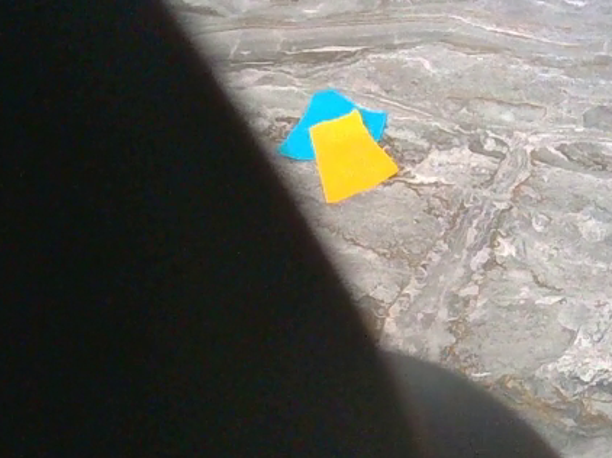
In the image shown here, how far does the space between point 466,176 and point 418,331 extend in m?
0.113

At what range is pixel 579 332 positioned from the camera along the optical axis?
0.290 metres

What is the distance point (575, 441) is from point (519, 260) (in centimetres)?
10.4

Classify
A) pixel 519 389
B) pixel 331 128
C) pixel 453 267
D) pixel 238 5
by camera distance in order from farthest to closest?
pixel 238 5 > pixel 331 128 > pixel 453 267 > pixel 519 389

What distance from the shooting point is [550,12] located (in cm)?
43.8

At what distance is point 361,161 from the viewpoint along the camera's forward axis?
38.6 cm

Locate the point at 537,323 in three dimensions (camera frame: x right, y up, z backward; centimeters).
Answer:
(12.5, -5.1, -29.8)

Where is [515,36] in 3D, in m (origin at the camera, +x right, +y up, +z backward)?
(0.160, 0.146, -0.430)

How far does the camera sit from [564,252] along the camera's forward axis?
12.52 inches

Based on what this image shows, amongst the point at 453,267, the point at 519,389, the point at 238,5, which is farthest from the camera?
the point at 238,5

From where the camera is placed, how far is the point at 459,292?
1.042 feet

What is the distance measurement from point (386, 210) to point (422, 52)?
153mm

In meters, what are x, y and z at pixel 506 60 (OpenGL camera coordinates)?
(0.149, 0.125, -0.417)

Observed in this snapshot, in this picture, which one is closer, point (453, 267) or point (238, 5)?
point (453, 267)

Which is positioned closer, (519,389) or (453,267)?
(519,389)

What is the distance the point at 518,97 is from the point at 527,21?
86 millimetres

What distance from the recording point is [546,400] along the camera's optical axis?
27.4cm

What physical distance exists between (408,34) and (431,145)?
0.122 meters

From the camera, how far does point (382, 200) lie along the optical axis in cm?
36.5

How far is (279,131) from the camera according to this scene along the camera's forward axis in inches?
16.55

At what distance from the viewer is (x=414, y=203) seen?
359mm

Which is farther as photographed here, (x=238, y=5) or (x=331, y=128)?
(x=238, y=5)

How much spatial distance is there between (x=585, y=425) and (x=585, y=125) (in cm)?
20.1
